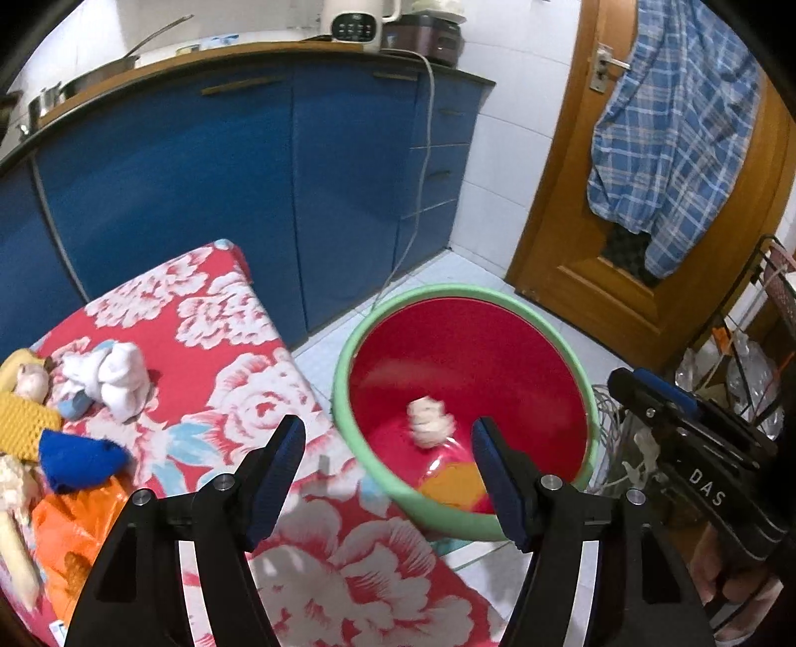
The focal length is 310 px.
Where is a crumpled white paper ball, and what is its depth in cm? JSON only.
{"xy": [430, 423], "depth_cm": 43.7}
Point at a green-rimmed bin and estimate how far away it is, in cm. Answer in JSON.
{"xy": [344, 398], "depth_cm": 21.9}
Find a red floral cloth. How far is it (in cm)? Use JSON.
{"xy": [239, 359], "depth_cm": 21.8}
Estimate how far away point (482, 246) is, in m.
1.227
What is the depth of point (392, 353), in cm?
33.5
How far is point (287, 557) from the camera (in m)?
0.133
